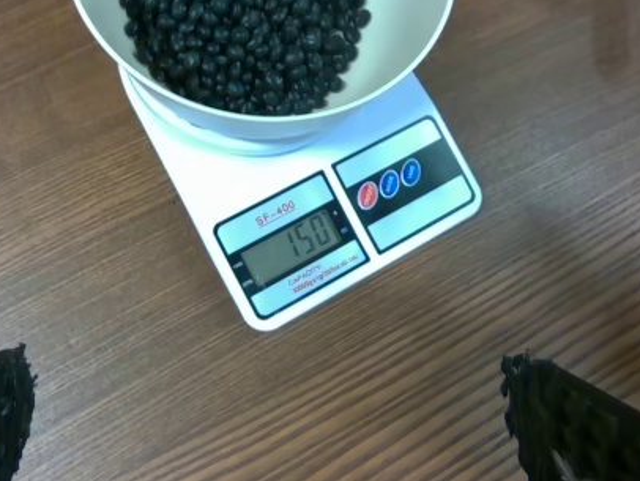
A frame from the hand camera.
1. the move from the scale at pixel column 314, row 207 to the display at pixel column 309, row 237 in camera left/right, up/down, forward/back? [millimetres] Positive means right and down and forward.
-3, 16, -3
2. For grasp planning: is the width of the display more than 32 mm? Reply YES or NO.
NO.
